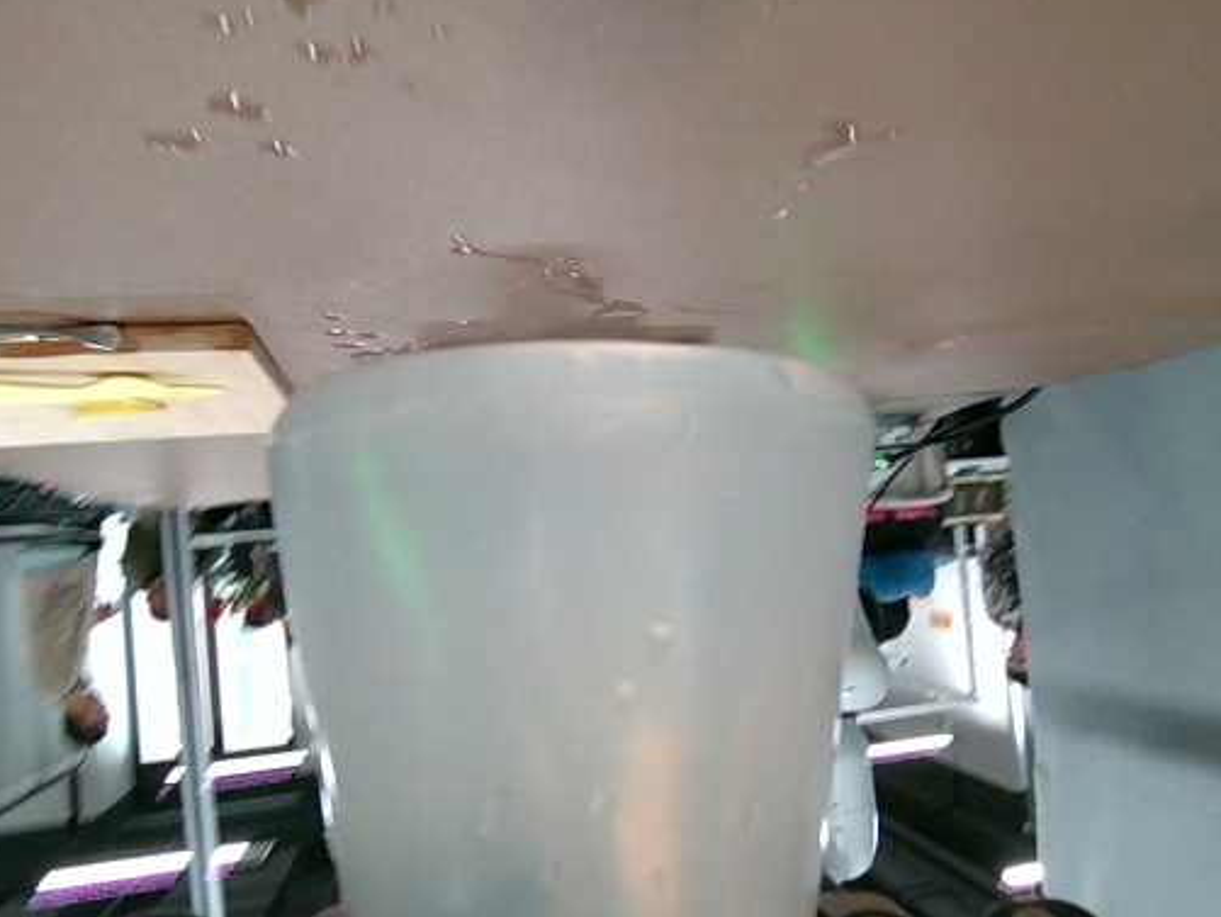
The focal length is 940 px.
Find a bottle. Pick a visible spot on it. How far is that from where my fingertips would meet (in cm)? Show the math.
Where the fingertips would meet: pixel (624, 837), depth ≈ 16.4 cm
Bottle: pixel (572, 713), depth ≈ 10.7 cm
Forward = object depth − fingertip depth = 10.7 − 16.4 = -5.7 cm
Right of the fingertips ≈ -0.2 cm
Down from the fingertips ≈ -3.5 cm
Distance = √(forward² + right² + down²) = √((-5.7)² + (-0.2)² + (-3.5)²) = 6.7 cm
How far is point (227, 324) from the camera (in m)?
0.518
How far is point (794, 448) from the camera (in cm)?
11.4
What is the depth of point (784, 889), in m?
0.118
